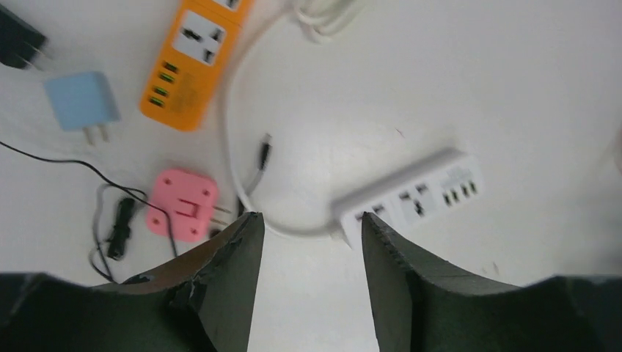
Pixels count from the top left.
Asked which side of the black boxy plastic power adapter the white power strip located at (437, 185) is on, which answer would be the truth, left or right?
right
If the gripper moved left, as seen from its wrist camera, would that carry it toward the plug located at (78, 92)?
yes
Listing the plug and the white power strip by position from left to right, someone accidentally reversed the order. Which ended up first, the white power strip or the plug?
the white power strip
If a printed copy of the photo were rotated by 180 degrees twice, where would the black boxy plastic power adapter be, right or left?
left
